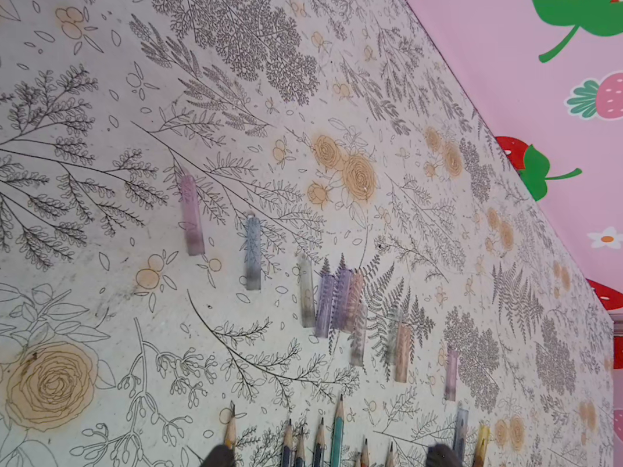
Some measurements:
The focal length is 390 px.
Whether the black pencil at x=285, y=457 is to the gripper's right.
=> No
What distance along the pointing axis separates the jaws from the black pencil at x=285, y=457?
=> 10.8 cm
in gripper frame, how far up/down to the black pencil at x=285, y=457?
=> 15.2 cm down
